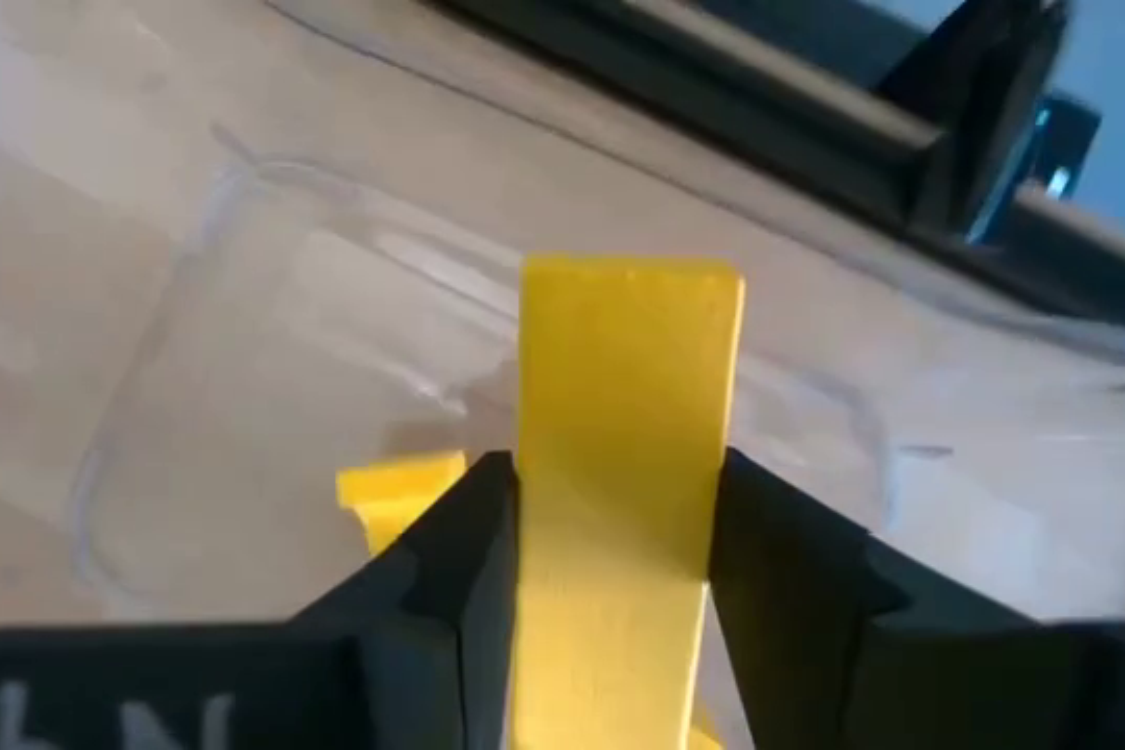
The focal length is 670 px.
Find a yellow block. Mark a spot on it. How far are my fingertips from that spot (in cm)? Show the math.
Where the fingertips would meet: at (598, 483), depth: about 10.9 cm
Yellow block: at (630, 321), depth: about 8.3 cm
Forward = object depth - fingertip depth = 8.3 - 10.9 = -2.6 cm
Right of the fingertips: about 0.2 cm
Down from the fingertips: about -2.4 cm
Total distance = sqrt(forward^2 + right^2 + down^2) = sqrt((-2.6)^2 + 0.2^2 + (-2.4)^2) = 3.5 cm
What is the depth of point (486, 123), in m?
0.200
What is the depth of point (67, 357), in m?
0.196
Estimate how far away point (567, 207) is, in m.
0.199
